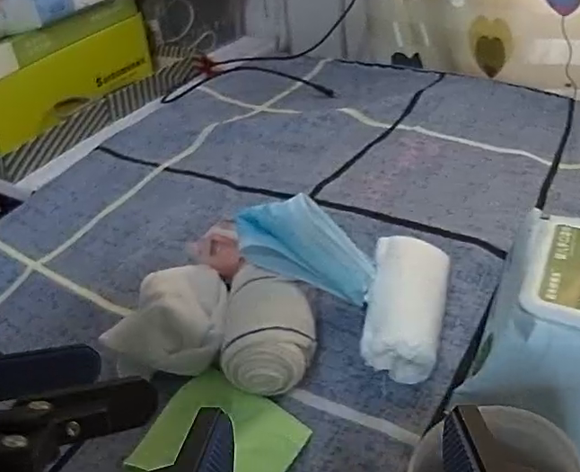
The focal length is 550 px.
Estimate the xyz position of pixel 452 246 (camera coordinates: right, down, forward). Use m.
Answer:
(0.111, 0.007, 0.365)

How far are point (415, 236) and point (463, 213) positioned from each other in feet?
0.165

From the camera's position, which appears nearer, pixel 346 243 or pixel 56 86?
pixel 346 243

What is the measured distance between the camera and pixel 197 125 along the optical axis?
1.884ft

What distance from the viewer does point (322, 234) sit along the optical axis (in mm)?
287

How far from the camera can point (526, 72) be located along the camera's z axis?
0.583 meters

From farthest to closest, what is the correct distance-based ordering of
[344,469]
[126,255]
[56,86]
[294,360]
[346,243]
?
[56,86] > [126,255] > [346,243] > [294,360] > [344,469]

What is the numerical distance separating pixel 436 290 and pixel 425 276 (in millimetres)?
11

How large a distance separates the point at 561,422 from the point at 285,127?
0.406 metres

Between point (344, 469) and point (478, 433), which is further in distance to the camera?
point (344, 469)

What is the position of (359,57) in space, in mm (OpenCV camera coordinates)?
(89, -238, 703)

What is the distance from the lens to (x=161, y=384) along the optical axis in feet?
0.994

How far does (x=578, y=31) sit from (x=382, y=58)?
0.249 metres

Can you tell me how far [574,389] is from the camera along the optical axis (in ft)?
0.669

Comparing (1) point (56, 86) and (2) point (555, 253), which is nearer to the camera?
(2) point (555, 253)

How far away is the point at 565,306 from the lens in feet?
0.719

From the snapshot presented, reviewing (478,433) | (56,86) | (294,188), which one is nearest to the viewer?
(478,433)

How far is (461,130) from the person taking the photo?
0.515 m

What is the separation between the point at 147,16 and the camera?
0.747 m

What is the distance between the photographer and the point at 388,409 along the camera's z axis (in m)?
0.270

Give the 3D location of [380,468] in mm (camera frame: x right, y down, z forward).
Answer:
(42, 110, 244)

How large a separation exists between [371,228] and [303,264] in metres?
0.105

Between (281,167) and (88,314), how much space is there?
0.212 metres
